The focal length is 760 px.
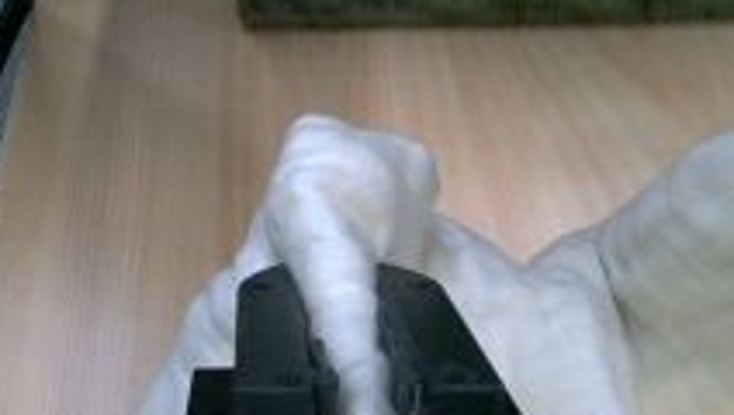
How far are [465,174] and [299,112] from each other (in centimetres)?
6.5

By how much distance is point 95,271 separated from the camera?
23.5 cm

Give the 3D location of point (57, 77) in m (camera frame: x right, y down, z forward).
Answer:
(-0.122, -0.051, 0.288)

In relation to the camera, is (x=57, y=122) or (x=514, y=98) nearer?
(x=57, y=122)

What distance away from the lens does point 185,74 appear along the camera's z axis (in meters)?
0.294

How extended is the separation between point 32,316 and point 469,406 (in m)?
0.187

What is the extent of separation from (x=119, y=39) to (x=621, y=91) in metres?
0.198

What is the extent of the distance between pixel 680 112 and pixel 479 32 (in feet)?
0.267

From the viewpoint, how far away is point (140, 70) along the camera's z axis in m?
0.293

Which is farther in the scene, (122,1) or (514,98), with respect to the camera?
(122,1)

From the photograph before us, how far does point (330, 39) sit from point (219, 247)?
0.359ft

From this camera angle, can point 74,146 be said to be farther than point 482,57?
No

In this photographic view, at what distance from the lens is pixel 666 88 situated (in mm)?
307

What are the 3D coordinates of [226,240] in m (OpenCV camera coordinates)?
(-0.047, 0.011, 0.247)

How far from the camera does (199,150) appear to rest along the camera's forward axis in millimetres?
270

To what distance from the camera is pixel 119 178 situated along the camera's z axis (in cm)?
25.9

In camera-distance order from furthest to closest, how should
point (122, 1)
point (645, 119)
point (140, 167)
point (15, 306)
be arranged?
point (122, 1)
point (645, 119)
point (140, 167)
point (15, 306)

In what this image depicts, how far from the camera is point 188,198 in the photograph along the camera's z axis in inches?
10.07

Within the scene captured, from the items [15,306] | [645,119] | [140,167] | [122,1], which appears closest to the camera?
[15,306]

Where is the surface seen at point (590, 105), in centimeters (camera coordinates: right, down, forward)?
(8.2, -3.7, 29.8)

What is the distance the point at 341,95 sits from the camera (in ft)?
0.959

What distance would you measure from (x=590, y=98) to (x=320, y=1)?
0.110 metres

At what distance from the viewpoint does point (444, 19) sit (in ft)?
1.042
